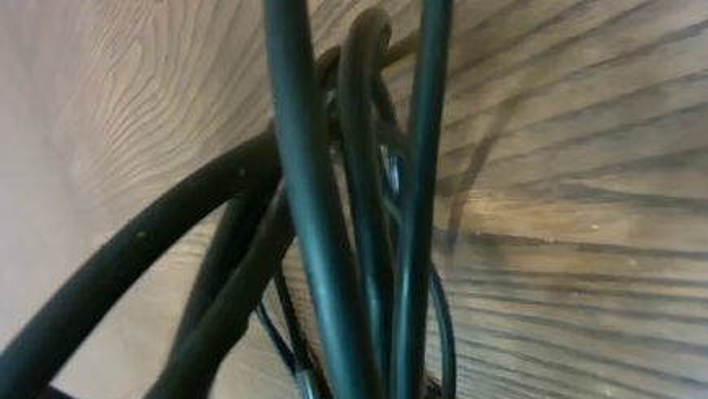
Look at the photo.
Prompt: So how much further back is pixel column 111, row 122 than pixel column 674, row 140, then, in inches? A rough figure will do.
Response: Around 15 inches deeper.

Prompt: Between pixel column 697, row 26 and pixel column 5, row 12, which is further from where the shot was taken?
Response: Pixel column 5, row 12 is deeper.

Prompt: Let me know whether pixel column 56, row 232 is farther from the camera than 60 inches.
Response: no

